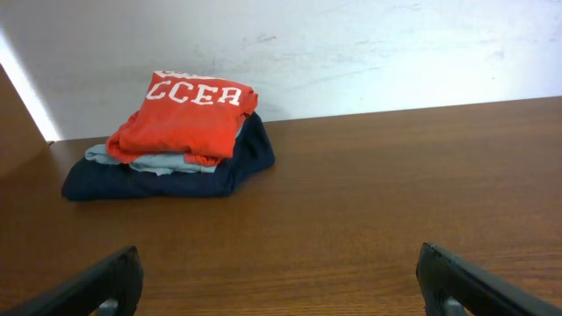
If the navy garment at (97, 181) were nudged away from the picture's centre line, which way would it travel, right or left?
left
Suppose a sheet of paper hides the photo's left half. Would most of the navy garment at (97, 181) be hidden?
yes
